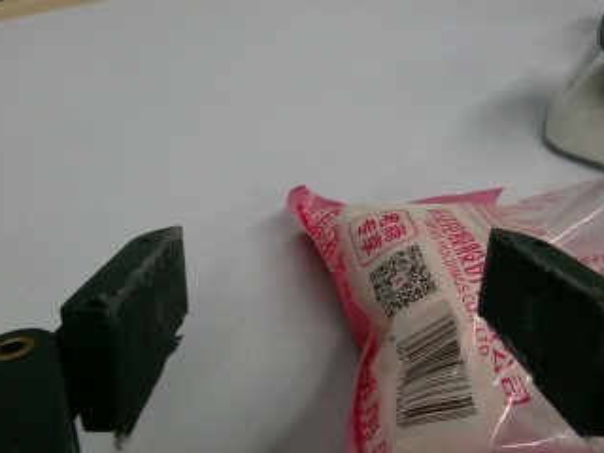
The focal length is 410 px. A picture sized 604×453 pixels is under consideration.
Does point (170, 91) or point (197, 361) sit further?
point (170, 91)

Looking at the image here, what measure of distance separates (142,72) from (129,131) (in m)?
0.069

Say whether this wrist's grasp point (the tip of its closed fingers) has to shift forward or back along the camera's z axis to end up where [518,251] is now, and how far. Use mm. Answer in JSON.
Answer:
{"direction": "back", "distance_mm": 31}

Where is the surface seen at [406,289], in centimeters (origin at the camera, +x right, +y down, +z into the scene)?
(3.2, 2.0, 12.7)

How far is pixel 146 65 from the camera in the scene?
0.299 m

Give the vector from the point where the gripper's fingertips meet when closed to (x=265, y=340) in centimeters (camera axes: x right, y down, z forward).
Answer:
(-2.4, 4.0, 5.7)

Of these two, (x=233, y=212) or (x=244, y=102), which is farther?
(x=244, y=102)

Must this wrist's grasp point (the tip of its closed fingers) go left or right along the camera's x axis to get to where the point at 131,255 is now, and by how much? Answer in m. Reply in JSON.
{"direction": "left", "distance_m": 0.042}

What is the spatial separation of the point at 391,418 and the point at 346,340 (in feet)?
0.220

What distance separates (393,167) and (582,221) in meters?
0.121

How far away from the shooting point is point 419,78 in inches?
12.87

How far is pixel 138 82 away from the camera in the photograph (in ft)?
0.931

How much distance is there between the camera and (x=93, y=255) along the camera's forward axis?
187 mm

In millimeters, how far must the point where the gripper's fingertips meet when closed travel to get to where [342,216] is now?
49

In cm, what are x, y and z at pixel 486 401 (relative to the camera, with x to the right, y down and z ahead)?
(4.5, 4.3, 10.0)

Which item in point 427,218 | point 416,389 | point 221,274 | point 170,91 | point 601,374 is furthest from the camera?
point 170,91

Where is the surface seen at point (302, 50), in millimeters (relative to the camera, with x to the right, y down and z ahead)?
(1, -146, 338)

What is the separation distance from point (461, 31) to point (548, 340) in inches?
15.65

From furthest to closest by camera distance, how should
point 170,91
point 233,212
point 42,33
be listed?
point 42,33
point 170,91
point 233,212

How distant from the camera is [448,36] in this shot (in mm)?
384

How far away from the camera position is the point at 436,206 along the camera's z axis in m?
0.155

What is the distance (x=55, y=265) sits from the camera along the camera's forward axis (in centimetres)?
18.3

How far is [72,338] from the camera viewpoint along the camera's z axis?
62mm

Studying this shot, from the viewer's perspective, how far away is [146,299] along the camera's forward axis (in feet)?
0.237

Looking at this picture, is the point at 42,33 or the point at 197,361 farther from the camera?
the point at 42,33

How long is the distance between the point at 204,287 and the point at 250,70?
0.627 ft
